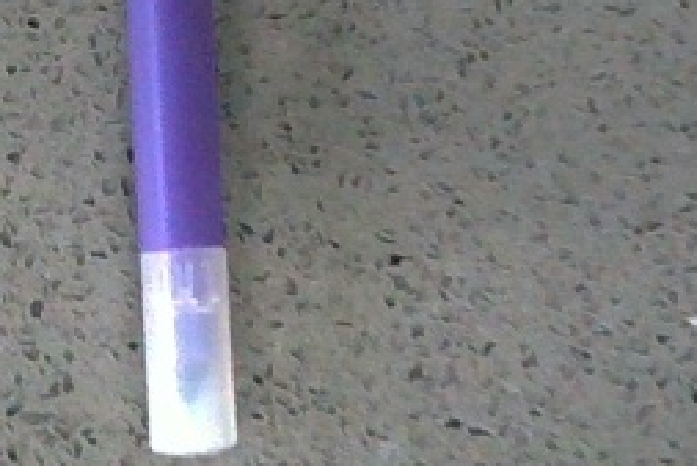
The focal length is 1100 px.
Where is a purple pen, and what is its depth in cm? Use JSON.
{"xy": [174, 51], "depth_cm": 19.2}
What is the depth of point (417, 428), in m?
0.20
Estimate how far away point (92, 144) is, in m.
0.20
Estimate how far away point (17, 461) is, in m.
0.19
